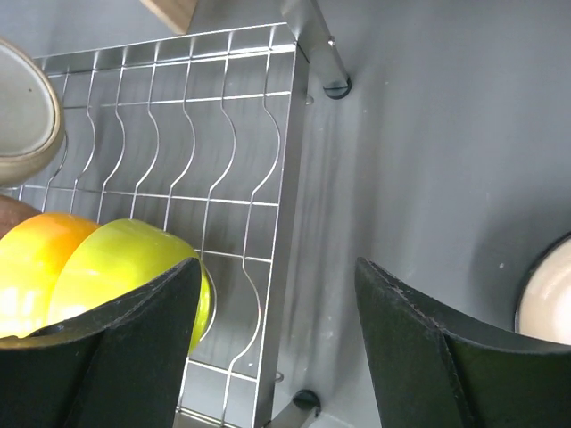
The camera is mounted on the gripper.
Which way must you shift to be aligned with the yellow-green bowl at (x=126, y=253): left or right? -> left
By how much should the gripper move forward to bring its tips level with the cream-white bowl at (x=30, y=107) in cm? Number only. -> 15.5
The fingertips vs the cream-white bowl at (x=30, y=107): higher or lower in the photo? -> lower
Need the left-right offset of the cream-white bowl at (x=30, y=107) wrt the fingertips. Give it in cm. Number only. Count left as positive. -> 19.1
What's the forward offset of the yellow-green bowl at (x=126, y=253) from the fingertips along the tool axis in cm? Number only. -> 3.1
